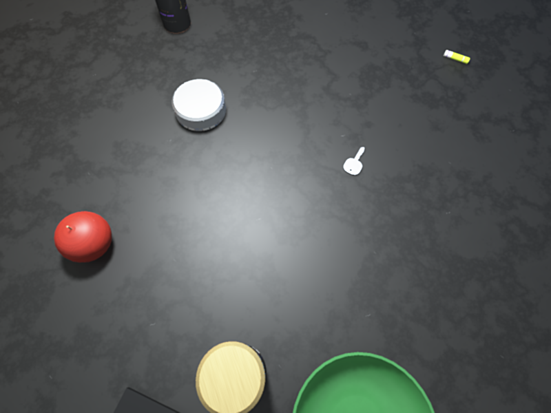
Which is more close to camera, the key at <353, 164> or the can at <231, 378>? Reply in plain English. The closer one is the can.
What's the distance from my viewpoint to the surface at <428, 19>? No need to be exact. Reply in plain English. 0.69 m.
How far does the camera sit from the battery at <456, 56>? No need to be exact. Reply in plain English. Approximately 0.64 m.
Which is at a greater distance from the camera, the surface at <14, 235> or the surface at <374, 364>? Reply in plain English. I'd go with the surface at <14, 235>.
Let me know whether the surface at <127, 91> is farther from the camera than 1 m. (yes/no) No.
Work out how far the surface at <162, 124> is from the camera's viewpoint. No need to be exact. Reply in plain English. It's 0.59 m away.
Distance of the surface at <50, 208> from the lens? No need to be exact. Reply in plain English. 0.53 m from the camera.
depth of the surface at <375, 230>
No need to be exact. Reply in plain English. Close to 0.52 m.
